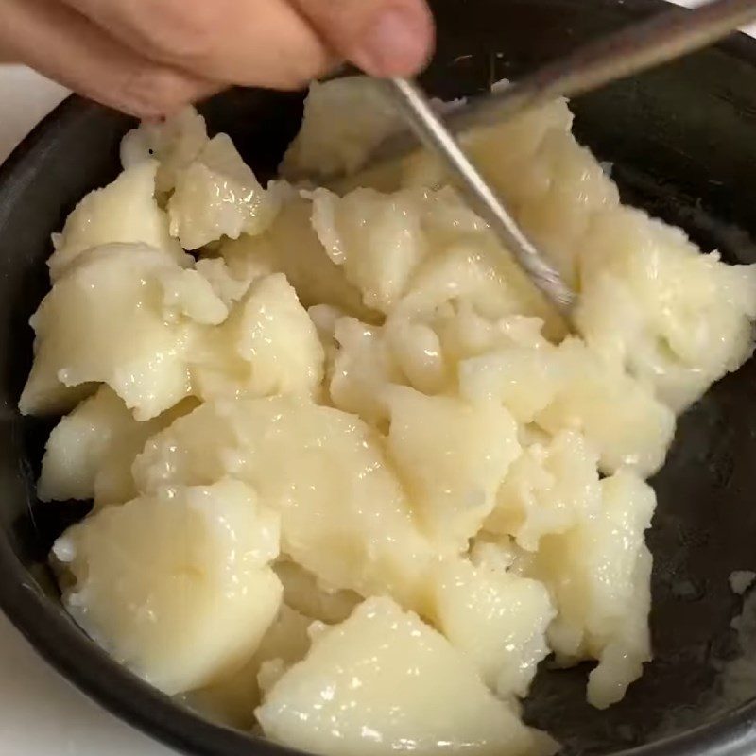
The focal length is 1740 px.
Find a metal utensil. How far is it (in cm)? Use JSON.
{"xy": [476, 188], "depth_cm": 38.2}
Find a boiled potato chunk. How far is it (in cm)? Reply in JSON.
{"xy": [304, 488], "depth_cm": 35.5}
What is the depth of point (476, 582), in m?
0.350
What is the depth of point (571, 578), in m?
0.364
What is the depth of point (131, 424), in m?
0.375
